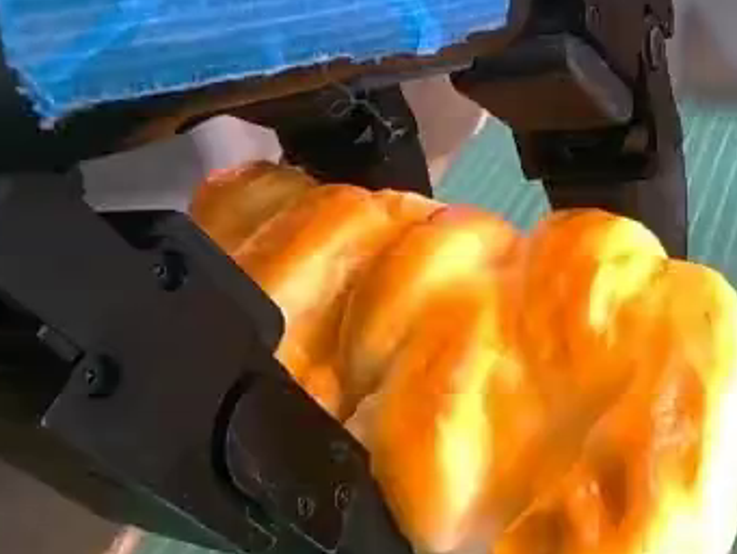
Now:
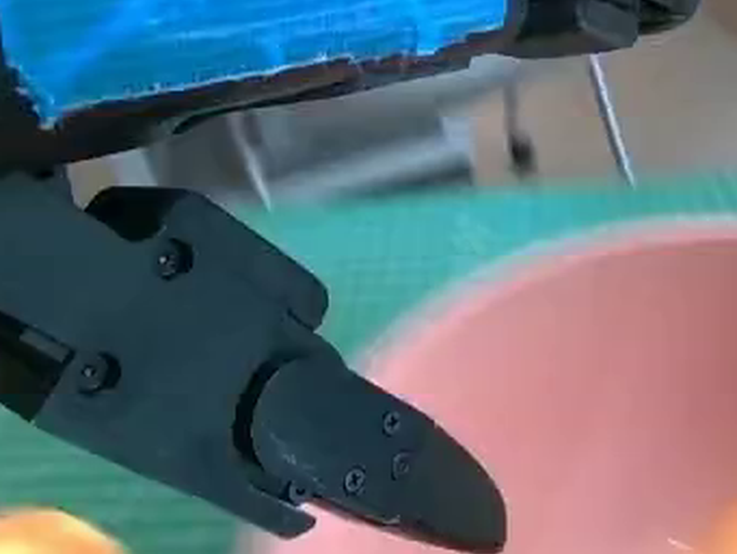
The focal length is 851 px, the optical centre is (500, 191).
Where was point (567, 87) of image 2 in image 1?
out of view
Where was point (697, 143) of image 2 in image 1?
out of view
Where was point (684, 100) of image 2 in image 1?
out of view
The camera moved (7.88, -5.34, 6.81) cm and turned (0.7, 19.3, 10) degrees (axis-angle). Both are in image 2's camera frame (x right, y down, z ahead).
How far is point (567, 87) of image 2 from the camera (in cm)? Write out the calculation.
Same point in image 1: out of view, so can't triangulate
Depth ≈ 176.7 cm
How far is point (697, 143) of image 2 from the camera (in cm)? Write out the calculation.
Same point in image 1: out of view, so can't triangulate
Depth ≈ 166.0 cm
